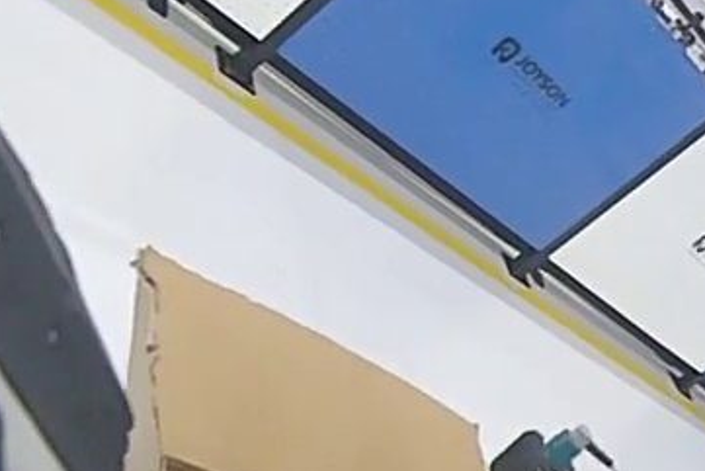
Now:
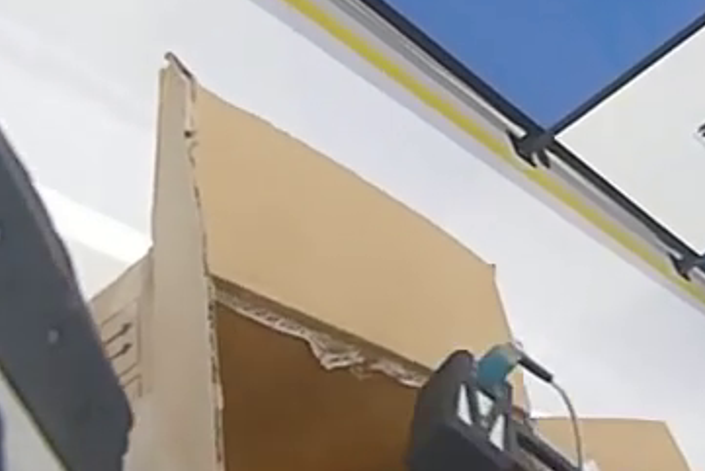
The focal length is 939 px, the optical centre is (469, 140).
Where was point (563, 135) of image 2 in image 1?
[557, 255]
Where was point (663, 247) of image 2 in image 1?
[662, 365]
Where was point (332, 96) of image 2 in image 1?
[325, 223]
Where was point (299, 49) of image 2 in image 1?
[292, 177]
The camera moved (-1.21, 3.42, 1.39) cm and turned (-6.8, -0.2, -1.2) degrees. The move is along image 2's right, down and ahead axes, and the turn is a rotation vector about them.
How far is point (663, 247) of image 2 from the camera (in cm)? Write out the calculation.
Same point in image 1: (662, 365)
Lens distortion: small
Corrected for the turn = (662, 365) rotated by (6.8, 0.2, 1.2) degrees = (658, 254)
Shift in y = 254 - 247 = 7 px, too small to triangulate
Estimated depth ≈ 463.8 cm
